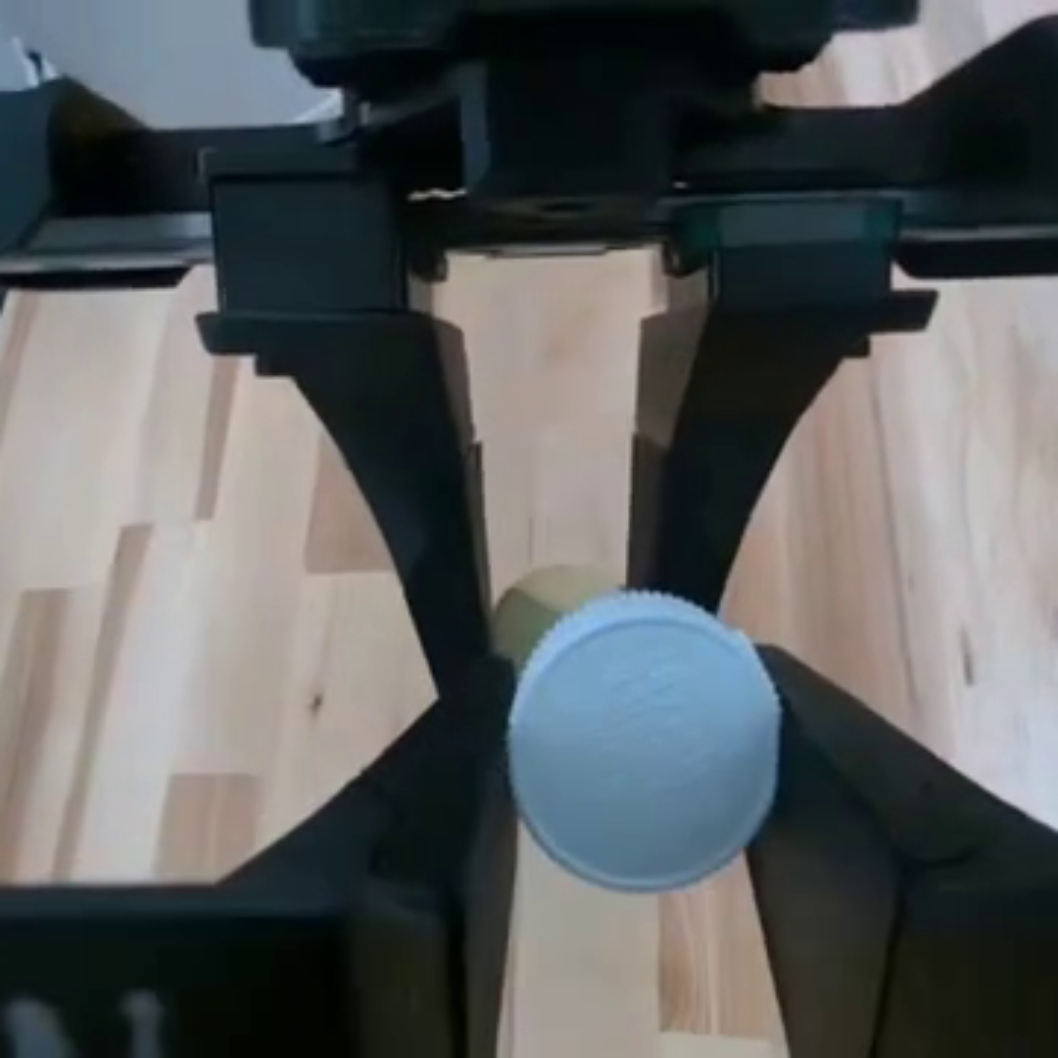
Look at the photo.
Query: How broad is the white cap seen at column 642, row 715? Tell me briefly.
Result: Around 2.4 centimetres across.
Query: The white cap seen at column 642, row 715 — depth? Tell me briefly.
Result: About 8.5 centimetres.
